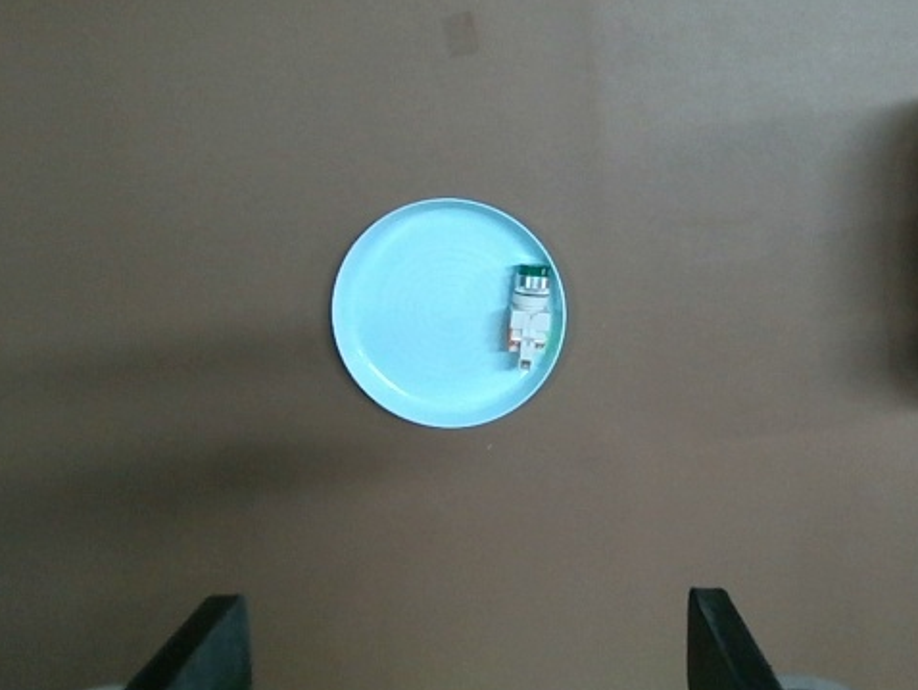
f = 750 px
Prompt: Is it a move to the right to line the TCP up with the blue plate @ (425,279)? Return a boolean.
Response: false

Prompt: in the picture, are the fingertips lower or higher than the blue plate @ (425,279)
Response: lower

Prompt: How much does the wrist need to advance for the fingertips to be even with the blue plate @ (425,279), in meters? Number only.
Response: 0.434

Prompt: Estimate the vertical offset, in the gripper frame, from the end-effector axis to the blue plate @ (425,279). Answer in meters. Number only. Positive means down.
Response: -0.062

